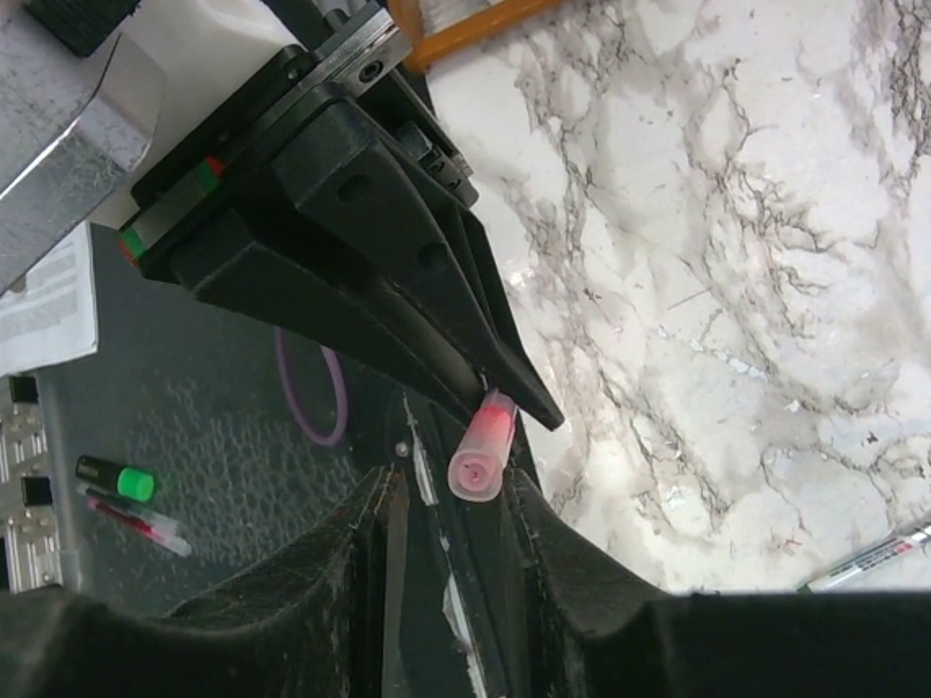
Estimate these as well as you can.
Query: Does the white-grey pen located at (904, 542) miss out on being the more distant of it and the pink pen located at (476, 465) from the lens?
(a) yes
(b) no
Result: (b)
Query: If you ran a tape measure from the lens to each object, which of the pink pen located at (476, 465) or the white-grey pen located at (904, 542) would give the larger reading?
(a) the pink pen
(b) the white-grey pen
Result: (b)
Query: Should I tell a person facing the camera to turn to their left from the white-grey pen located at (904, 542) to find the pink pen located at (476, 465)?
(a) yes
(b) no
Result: (b)
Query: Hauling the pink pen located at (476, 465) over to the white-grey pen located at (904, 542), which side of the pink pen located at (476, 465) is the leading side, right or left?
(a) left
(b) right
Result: (b)
